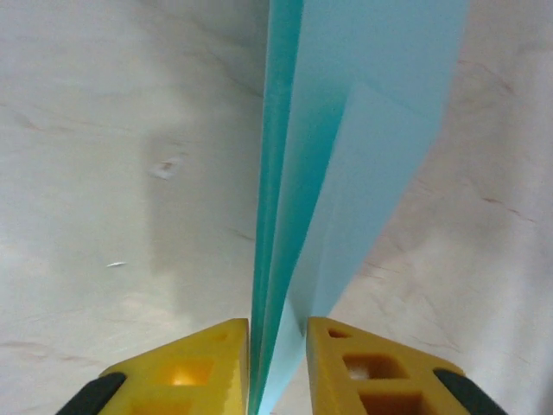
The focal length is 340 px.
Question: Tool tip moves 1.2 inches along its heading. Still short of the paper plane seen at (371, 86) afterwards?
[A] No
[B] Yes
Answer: [B] Yes

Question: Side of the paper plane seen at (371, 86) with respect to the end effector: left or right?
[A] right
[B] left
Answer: [A] right

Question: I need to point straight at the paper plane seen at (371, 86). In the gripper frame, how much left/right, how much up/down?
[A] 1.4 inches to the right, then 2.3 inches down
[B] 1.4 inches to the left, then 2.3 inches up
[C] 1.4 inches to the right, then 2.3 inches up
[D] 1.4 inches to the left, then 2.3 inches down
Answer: [C] 1.4 inches to the right, then 2.3 inches up

